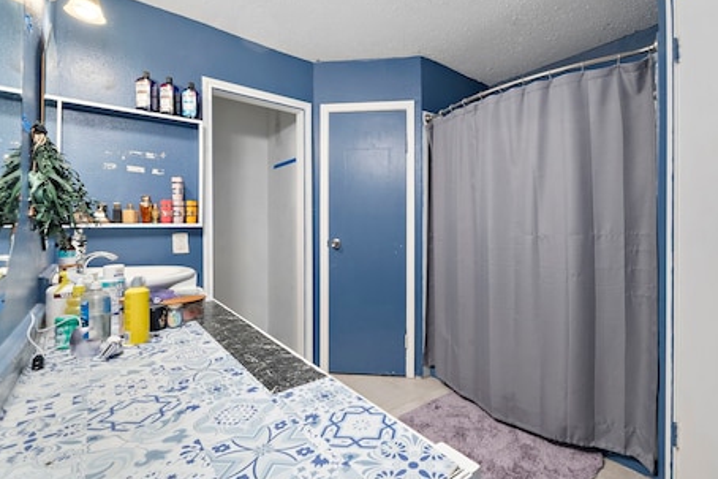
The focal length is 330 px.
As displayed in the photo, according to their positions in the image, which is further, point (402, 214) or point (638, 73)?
point (402, 214)

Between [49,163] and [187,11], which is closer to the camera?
[49,163]

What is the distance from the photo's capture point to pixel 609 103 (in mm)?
1289

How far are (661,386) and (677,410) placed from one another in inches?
3.7

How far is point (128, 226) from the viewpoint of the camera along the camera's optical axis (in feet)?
6.30

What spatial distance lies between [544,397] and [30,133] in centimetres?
229

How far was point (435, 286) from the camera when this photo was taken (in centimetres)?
238

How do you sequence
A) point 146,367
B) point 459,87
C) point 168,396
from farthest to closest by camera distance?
point 459,87, point 146,367, point 168,396

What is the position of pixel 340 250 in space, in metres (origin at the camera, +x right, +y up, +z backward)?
(-0.08, -0.07, -2.56)

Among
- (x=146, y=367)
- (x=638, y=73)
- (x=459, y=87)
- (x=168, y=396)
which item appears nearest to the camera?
(x=168, y=396)

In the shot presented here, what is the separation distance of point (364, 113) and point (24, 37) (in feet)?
5.58

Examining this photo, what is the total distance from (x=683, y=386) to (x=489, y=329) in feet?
3.17

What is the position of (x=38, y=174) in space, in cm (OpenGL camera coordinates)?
(-91, 21, -117)

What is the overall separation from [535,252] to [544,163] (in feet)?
1.58

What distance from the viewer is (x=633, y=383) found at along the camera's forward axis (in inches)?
52.0

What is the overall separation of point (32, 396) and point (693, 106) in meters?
1.94

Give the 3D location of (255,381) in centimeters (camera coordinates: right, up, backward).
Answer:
(-21, -31, -82)

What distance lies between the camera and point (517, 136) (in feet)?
5.56

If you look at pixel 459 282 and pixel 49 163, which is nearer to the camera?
pixel 49 163

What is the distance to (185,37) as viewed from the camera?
6.73 feet

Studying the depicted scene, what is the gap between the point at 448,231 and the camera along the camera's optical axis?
2250 mm

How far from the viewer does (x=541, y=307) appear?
5.27ft

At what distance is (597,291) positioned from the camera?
4.60 ft
